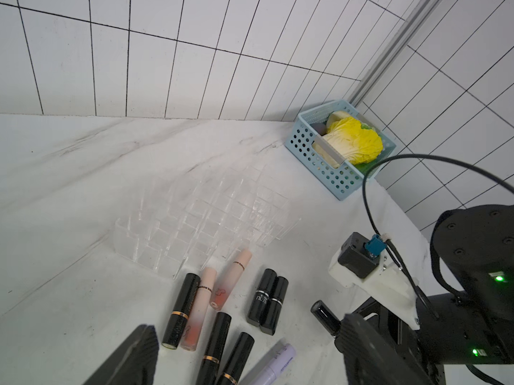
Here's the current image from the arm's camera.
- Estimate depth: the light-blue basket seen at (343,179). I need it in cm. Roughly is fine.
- 52 centimetres
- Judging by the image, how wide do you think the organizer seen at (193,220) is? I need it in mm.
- 140 millimetres
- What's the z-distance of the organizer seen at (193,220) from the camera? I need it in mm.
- 371 millimetres
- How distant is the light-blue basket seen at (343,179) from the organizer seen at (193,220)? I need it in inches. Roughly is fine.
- 13 inches
